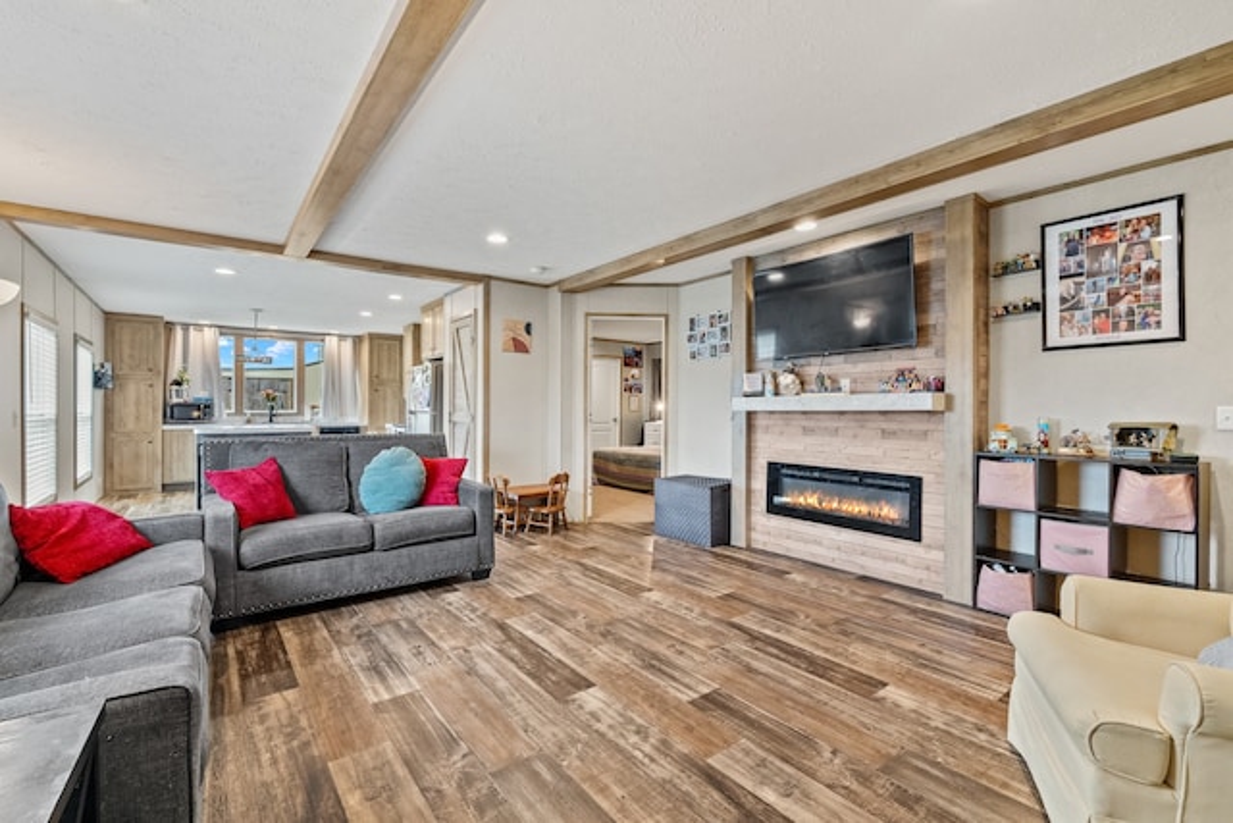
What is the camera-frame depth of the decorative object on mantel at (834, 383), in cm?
427.3
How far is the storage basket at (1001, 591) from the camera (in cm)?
324.6
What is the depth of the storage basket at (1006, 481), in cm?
325.6
